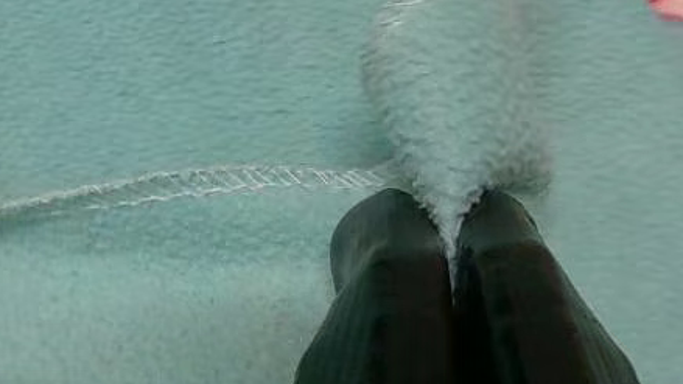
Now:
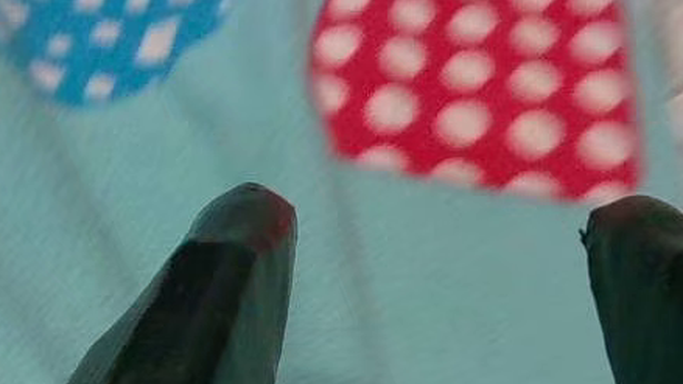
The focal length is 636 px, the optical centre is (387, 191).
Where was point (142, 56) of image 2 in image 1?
out of view
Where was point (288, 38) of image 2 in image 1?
out of view
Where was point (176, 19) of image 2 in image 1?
out of view
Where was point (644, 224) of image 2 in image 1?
on the gripper
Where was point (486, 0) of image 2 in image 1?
out of view
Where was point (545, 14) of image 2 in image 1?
out of view
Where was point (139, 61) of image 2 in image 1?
out of view
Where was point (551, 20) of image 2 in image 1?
out of view
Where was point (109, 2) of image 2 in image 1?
out of view
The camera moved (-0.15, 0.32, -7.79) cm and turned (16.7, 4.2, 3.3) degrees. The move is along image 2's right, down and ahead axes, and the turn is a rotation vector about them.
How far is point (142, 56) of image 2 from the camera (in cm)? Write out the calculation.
In image 1: out of view, so can't triangulate
Depth ≈ 24.0 cm
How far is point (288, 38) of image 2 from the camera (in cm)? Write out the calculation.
In image 1: out of view, so can't triangulate
Depth ≈ 25.6 cm
